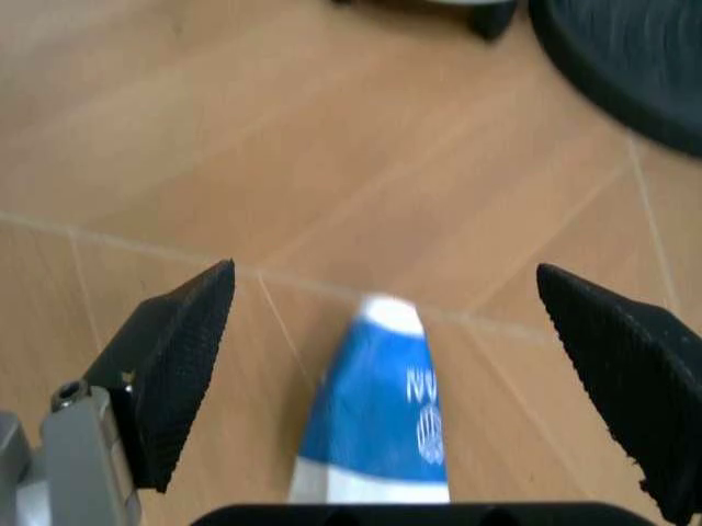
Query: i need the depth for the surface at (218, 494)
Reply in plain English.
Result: The distance between the lens and the surface at (218, 494) is 11.0 inches.
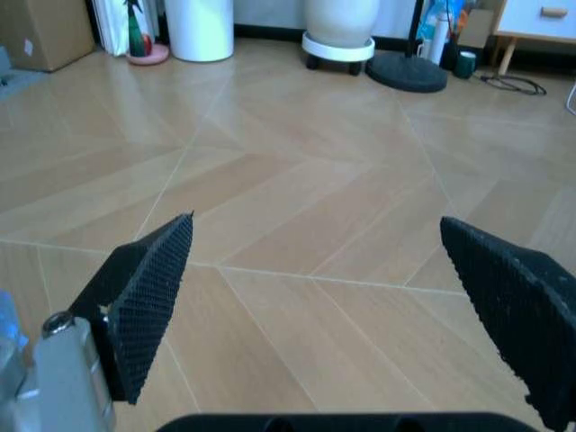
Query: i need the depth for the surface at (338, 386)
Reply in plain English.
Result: The distance between the lens and the surface at (338, 386) is 19.0 inches.
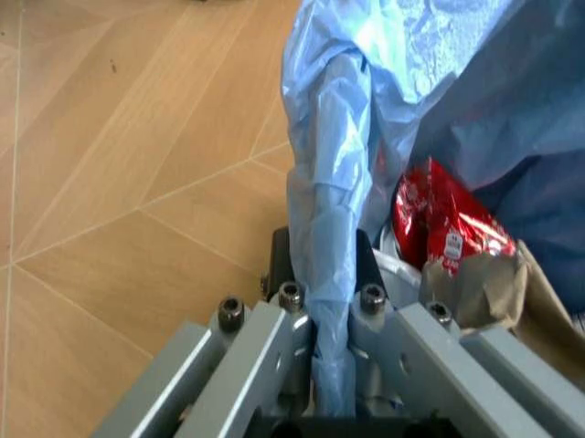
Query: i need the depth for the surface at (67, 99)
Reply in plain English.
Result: The distance between the lens and the surface at (67, 99) is 22.9 inches.
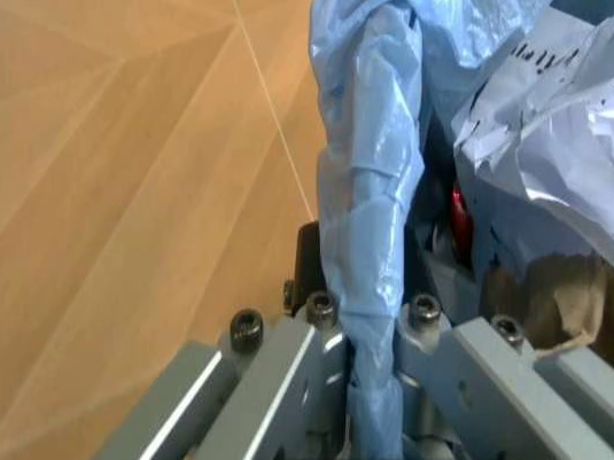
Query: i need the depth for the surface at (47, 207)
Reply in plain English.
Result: The distance between the lens and the surface at (47, 207) is 20.3 inches.
